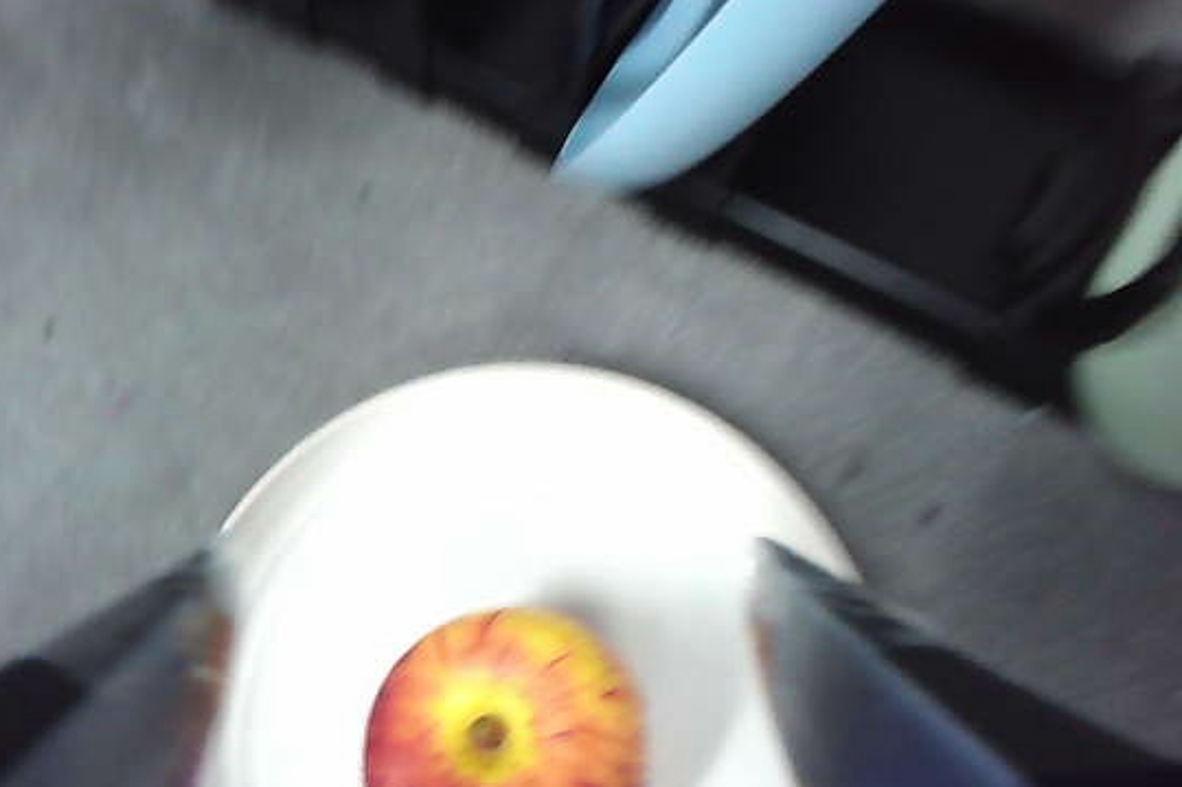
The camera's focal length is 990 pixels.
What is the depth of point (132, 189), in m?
0.37
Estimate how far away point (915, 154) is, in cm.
32.4
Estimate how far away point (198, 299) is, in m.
0.35
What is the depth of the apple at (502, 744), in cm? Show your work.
Actual size ≈ 6.3 cm
Edges: (368, 751), (644, 737)
Apparent size = sqrt((644 - 368)^2 + (751 - 737)^2) = 276 px
Distance = focal length * actual size / apparent size = 990 * 6.3 / 276 = 22.6 cm
